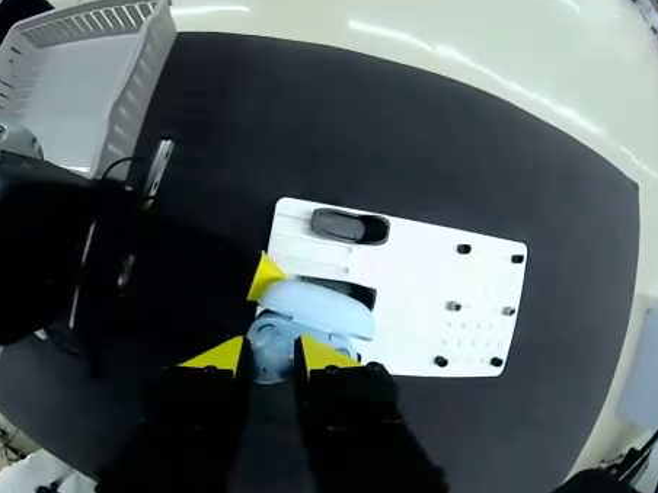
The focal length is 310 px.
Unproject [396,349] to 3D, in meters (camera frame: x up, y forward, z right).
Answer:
(-0.105, 0.299, 0.071)

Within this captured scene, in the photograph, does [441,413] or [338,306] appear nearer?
[338,306]

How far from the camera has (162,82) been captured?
0.936 feet

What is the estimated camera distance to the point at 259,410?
0.285 meters

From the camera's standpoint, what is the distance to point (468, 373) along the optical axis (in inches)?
12.13

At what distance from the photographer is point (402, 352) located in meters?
0.299

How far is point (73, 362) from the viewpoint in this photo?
26.0cm

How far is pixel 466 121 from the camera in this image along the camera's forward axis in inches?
12.70

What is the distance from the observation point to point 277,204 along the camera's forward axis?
0.288 metres

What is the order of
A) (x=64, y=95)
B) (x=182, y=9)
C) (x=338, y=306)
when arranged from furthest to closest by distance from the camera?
(x=182, y=9) > (x=64, y=95) > (x=338, y=306)

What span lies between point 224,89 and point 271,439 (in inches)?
15.42

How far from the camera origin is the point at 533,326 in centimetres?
32.5

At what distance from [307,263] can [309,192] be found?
0.228 ft

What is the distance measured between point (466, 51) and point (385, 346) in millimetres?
398

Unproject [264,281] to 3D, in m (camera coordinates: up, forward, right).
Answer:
(-0.015, 0.127, -0.027)

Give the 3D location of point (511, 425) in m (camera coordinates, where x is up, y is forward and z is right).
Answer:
(-0.250, 0.321, 0.266)

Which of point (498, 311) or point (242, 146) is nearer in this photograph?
point (242, 146)

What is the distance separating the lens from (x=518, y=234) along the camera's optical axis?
32.5 centimetres

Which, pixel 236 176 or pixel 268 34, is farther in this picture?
pixel 268 34

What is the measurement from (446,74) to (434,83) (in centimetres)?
3.1

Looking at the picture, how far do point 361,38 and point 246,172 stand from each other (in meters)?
0.229

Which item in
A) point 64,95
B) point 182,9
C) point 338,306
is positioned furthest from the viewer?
point 182,9

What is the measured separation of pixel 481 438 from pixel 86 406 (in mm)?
511
